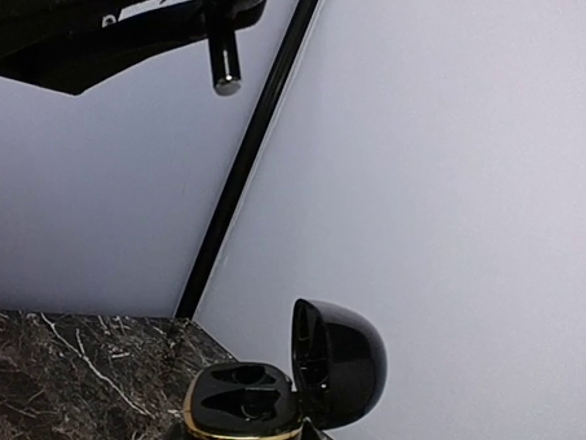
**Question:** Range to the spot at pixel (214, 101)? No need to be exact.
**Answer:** Approximately 86 cm

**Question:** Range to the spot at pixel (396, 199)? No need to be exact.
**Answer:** Approximately 74 cm

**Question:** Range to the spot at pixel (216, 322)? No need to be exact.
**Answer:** Approximately 94 cm

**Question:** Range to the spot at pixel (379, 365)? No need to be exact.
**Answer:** Approximately 8 cm

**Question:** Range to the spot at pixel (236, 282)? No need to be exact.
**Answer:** Approximately 93 cm

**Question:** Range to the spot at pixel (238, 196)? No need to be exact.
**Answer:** Approximately 97 cm

